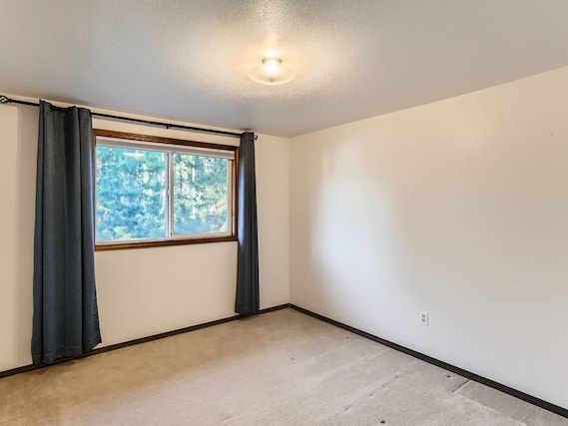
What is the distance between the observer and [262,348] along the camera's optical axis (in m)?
3.10

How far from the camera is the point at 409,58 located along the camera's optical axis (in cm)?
198

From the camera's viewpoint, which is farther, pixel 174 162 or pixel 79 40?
pixel 174 162

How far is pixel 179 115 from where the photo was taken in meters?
3.19

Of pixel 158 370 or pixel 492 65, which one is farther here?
pixel 158 370

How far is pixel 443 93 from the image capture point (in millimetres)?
2616

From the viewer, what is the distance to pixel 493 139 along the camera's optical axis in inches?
97.9

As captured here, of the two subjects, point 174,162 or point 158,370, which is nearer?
point 158,370

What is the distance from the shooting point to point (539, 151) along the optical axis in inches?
89.7

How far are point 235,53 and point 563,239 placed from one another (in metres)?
2.40

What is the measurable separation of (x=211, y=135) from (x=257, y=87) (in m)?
1.37

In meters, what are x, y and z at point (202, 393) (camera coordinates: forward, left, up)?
(2.33, 0.59, -1.31)

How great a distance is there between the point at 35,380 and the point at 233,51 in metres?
2.81

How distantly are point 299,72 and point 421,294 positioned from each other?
2.15 metres

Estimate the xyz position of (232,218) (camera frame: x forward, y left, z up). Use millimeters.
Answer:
(3915, 634, -72)

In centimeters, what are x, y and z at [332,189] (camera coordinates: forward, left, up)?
(379, -56, 28)

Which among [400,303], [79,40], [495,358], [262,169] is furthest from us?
[262,169]

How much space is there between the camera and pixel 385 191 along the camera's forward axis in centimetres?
324

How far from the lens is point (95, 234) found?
117 inches

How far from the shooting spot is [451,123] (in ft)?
8.94

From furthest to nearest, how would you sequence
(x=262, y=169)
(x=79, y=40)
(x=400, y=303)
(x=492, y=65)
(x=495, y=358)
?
(x=262, y=169), (x=400, y=303), (x=495, y=358), (x=492, y=65), (x=79, y=40)

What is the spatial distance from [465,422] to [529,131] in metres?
1.97

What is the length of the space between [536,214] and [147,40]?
270cm
